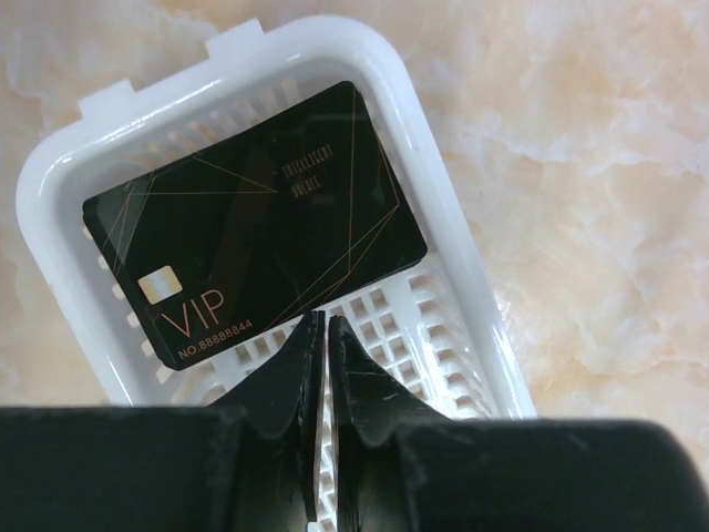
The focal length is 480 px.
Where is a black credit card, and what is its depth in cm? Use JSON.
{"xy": [255, 229], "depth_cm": 13.7}
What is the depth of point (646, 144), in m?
0.160
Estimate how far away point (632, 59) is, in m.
0.155
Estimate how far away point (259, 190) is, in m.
0.135
